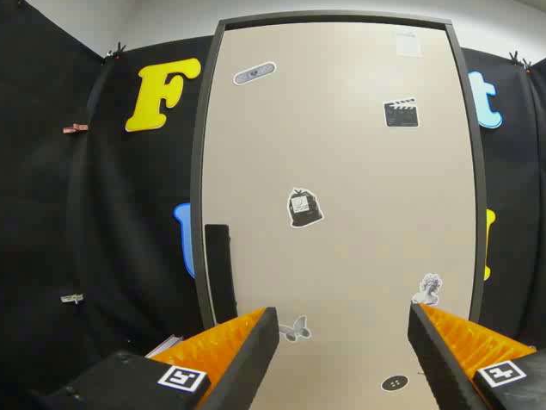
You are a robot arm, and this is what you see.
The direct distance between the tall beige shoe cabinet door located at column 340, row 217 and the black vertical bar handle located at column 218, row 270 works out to 0.165 metres.
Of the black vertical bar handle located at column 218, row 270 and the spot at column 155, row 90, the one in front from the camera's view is the black vertical bar handle located at column 218, row 270.
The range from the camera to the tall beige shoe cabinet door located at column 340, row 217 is 0.311 metres.
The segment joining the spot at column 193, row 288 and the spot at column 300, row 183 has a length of 0.689 metres.
